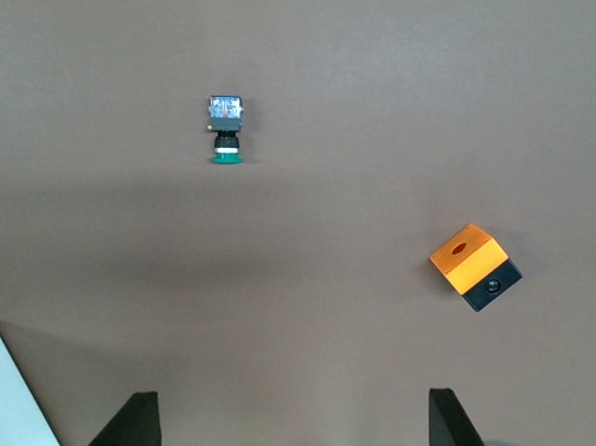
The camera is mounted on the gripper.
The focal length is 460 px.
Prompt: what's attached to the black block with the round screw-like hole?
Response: The black block is attached to a yellow-orange box with an oval mark on one face.

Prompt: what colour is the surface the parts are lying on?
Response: Grey-brown

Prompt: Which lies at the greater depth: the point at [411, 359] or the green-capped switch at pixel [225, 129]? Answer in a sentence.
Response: The point at [411, 359] is farther.

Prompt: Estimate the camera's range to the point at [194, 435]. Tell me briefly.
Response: Around 67 centimeters.

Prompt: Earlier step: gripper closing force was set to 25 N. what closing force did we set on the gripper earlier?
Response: The gripper closing force was set to 25 N.

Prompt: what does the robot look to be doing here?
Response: Probably picking up small parts

